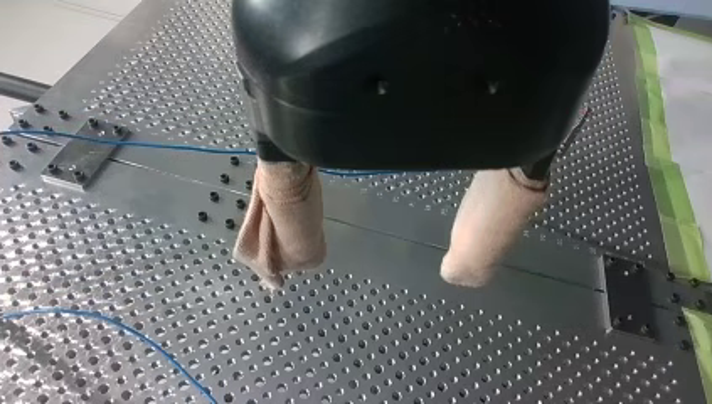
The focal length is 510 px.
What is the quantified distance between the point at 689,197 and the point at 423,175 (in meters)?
0.369

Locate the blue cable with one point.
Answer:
(169,147)

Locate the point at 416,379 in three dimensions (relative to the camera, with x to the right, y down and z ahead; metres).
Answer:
(0.056, 0.164, 0.466)

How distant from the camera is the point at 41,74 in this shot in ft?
5.330

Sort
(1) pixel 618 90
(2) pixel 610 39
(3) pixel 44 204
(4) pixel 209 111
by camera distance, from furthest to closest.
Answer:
(2) pixel 610 39 → (1) pixel 618 90 → (4) pixel 209 111 → (3) pixel 44 204

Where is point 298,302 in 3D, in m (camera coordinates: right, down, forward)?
(-0.056, 0.098, 0.500)

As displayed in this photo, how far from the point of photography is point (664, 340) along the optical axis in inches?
20.85

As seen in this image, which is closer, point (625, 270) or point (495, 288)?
point (495, 288)

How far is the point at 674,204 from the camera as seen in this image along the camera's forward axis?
674mm

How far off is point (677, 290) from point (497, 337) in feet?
0.784

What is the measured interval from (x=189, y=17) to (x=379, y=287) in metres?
0.535

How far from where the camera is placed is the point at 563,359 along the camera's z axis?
19.66 inches

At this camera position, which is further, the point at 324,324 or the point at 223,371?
the point at 324,324

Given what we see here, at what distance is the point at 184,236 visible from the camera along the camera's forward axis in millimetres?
532

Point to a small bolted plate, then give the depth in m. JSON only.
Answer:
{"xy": [79, 155], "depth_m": 0.577}

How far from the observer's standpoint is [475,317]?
1.694 ft

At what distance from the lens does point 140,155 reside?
596mm

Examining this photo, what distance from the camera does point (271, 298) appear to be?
0.499 metres

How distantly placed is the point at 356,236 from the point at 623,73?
607mm
